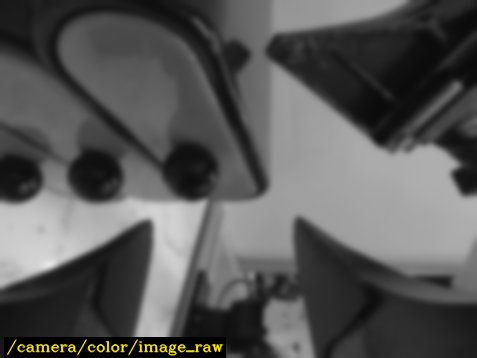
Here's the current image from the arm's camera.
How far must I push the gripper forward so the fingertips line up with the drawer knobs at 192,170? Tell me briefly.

Still 27 millimetres.

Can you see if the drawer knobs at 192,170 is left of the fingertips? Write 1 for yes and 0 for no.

1

